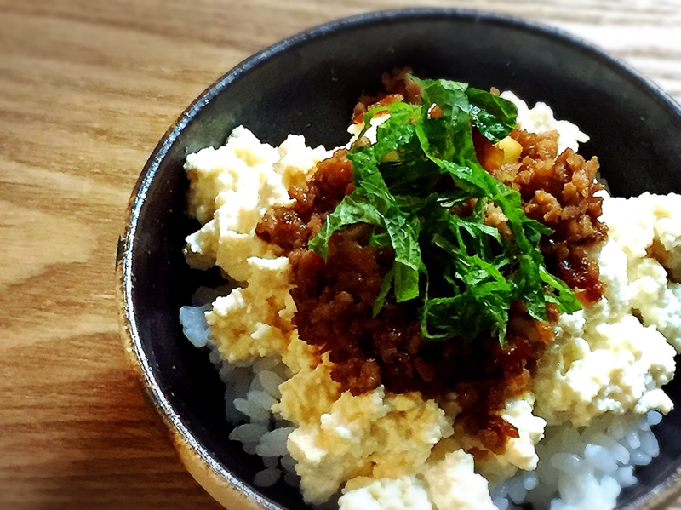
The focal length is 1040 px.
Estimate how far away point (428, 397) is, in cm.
21.4
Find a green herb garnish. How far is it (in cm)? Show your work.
Pixel: (432, 219)
Edges: (396, 104), (500, 339)
Span in pixels = √((500 - 396)² + (339 - 104)²) = 257 px
Physical span ≈ 5.4 cm
Distance = focal length × physical span / span in pixels = 1040 × 5.4 / 257 = 21.9 cm
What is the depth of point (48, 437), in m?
0.253
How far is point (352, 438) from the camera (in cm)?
21.1
